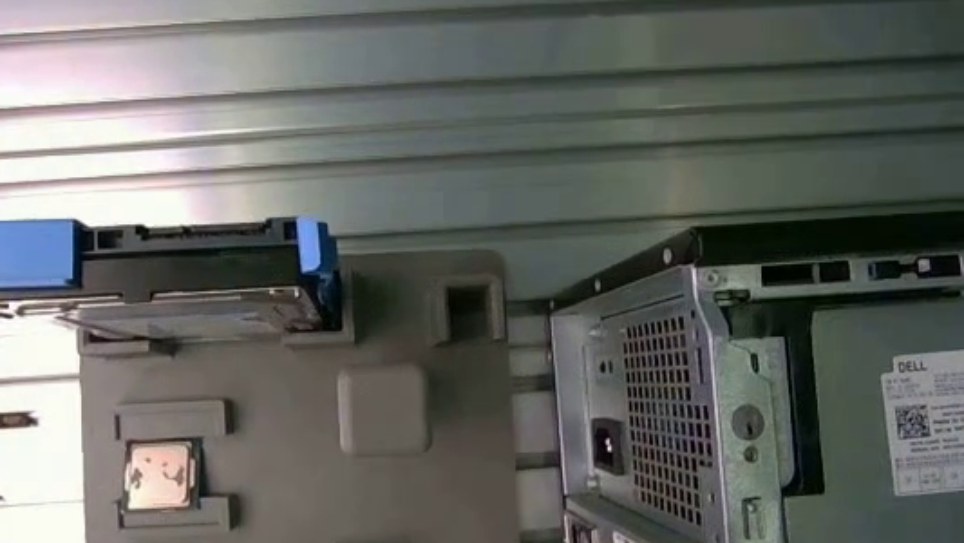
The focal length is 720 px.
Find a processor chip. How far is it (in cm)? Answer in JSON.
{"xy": [158, 467], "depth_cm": 35.0}
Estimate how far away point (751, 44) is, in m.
0.386
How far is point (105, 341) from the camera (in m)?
0.327
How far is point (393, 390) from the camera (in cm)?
22.5
